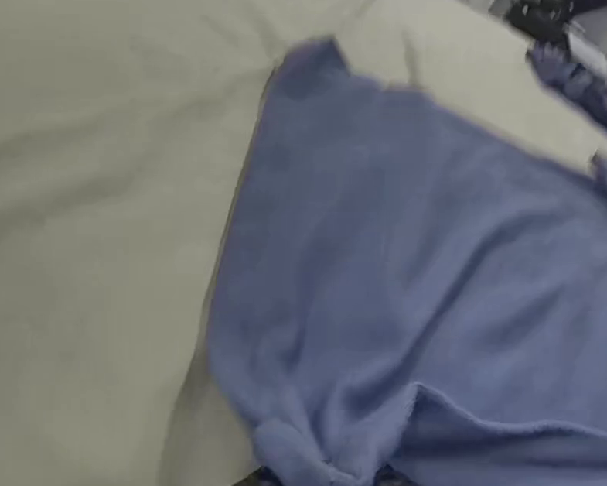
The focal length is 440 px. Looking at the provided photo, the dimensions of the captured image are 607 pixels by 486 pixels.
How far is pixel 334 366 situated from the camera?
0.222m

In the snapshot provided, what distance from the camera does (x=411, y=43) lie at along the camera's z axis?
1.822 feet

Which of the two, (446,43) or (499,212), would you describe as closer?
(499,212)

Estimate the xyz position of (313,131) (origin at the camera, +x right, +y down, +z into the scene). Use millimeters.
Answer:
(7, -89, 342)

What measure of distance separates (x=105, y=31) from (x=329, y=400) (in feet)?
1.201

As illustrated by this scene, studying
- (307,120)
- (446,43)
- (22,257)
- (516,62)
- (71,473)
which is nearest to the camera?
(71,473)

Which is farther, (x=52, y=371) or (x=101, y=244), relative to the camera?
(x=101, y=244)

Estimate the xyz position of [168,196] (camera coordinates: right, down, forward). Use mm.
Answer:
(-82, -28, 259)

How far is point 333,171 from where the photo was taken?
31.8 cm

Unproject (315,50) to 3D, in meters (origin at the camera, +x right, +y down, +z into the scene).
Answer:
(0.011, -0.191, 0.411)

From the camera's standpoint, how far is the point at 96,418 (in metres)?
0.172

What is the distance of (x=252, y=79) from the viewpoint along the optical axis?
36.6 cm

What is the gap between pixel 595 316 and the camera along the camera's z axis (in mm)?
323

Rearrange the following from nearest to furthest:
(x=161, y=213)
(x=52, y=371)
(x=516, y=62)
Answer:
(x=52, y=371) < (x=161, y=213) < (x=516, y=62)

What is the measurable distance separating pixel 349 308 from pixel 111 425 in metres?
0.142

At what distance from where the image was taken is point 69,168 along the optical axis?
0.248m

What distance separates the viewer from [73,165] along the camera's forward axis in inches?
9.83

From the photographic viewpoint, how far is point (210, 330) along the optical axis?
215 mm

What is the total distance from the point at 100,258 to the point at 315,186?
152mm

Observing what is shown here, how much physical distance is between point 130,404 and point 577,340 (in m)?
0.317

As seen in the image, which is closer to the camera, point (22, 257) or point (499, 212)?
point (22, 257)

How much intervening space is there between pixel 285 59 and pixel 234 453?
13.35 inches

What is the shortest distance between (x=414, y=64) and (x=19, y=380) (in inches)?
20.46
